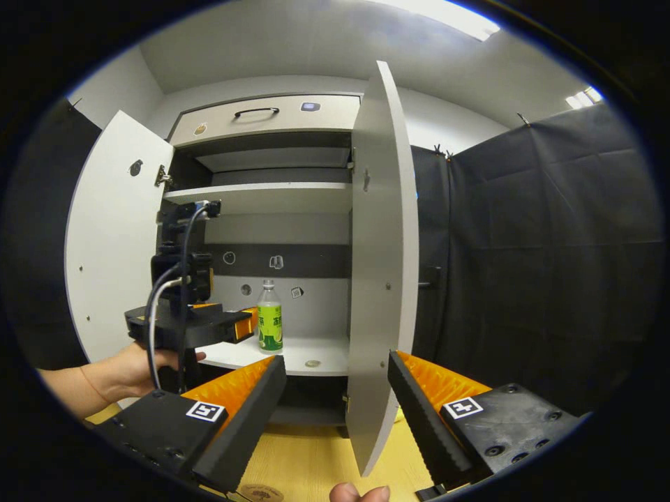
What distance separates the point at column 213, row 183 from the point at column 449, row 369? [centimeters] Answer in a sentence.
I get 150.6 cm.

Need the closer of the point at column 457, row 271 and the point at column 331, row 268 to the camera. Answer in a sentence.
The point at column 331, row 268 is in front.

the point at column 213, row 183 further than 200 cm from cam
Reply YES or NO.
NO

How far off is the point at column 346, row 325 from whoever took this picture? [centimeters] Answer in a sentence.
I'd say 74.4 cm.

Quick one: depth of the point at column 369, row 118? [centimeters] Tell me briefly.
Depth: 28.4 cm.

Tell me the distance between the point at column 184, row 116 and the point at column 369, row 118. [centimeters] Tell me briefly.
Looks like 55.6 cm.

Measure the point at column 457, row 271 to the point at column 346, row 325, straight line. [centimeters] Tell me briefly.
approx 68.9 cm

